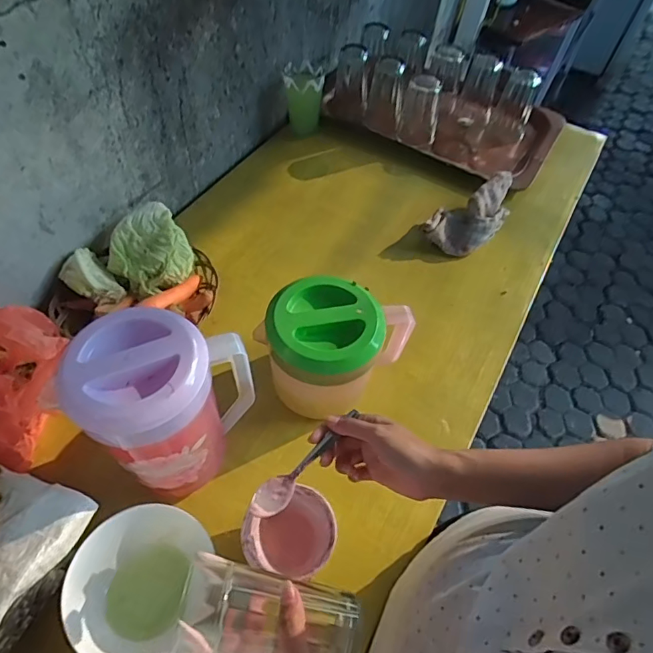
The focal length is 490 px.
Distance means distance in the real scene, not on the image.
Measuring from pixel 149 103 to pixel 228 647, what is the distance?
67.6 centimetres

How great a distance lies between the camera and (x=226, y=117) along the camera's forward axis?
0.867m

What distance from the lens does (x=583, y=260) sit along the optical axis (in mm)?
1916

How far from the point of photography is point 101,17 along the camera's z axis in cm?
57.4

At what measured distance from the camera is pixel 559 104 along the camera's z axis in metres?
2.421

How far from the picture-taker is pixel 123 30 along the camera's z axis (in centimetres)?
60.8

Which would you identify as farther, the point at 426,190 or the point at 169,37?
the point at 426,190

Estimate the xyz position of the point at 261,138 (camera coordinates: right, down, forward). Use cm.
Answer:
(-13.5, -38.9, 100.4)

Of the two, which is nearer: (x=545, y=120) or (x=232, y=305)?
(x=232, y=305)

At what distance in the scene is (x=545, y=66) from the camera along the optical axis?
206.0cm

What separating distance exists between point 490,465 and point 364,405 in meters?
0.239

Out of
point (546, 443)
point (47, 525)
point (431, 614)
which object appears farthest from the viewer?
point (546, 443)

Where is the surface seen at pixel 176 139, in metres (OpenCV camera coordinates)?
(-0.241, -0.300, 0.780)

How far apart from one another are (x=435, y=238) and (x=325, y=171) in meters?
0.273

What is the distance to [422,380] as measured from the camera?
2.253 feet

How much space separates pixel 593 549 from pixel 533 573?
0.055 meters

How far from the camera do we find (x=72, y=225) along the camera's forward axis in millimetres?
676

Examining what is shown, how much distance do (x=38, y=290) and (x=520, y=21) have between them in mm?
1574

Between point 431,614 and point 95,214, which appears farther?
point 95,214

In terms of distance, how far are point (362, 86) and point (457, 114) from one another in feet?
0.699

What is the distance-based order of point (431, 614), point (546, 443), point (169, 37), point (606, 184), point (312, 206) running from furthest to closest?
1. point (606, 184)
2. point (546, 443)
3. point (312, 206)
4. point (169, 37)
5. point (431, 614)

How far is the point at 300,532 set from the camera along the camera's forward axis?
0.535m

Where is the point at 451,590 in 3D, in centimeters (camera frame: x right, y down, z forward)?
(9.9, 21.0, 38.6)
